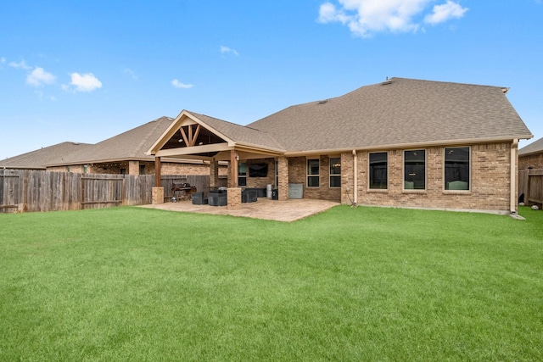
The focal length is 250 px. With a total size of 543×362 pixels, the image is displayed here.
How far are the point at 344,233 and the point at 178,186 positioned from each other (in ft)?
41.8

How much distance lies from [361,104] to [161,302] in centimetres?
1634

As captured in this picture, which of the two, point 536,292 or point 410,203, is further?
point 410,203

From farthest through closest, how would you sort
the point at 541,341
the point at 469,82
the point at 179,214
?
the point at 469,82 → the point at 179,214 → the point at 541,341

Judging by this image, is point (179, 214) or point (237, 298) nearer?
point (237, 298)

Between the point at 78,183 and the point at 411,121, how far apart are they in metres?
17.4

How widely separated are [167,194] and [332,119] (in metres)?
11.8

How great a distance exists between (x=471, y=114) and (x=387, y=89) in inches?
233

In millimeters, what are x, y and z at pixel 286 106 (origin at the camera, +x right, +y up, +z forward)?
(1258, 6325, 21141)

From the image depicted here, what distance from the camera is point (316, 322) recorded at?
258 centimetres

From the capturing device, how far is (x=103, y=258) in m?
4.68

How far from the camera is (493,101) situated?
1182cm

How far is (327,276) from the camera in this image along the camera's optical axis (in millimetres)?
3787

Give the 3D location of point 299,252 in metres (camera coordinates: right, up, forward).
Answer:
(0.56, -1.44, 5.04)

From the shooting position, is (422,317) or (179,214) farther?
(179,214)

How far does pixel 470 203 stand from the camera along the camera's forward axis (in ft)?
34.5

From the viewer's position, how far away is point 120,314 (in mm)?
2748

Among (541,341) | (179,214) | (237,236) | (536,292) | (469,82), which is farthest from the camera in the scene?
(469,82)

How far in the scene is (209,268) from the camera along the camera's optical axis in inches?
163

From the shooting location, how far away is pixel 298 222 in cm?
855

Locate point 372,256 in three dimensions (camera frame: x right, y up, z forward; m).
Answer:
(1.90, -1.43, 4.73)

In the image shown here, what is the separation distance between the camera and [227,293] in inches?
127

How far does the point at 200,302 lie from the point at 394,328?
2.13 metres
